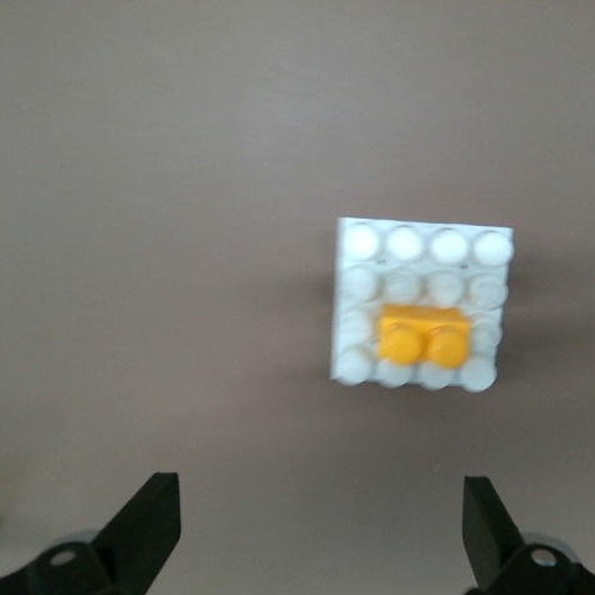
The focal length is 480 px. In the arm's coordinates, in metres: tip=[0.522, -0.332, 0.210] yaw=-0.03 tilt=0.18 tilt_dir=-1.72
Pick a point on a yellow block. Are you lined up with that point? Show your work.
Yellow block: pixel (415, 334)
Spot straight below the gripper: (345, 314)
Error right in the picture ≈ 0.049 m
Error up in the picture ≈ -0.005 m
Picture right, in the arm's axes = (cos(yaw), sin(yaw)) = (cos(-0.03), sin(-0.03)) = (1.000, -0.030)
Picture up, in the arm's axes = (-sin(yaw), cos(yaw)) = (0.030, 1.000)
Move = error right × picture right + error up × picture up = 0.049 × (1.000, -0.030) + (-0.005) × (0.030, 1.000) = (0.049, -0.006) m
Target = tip + move = (0.522, -0.332) + (0.049, -0.006) = (0.571, -0.338) m
Length of the move = √(0.049² + (-0.006)²) = 0.049 m
Lined up (within 0.02 m)? 0.049 ≥ 0.02, so no
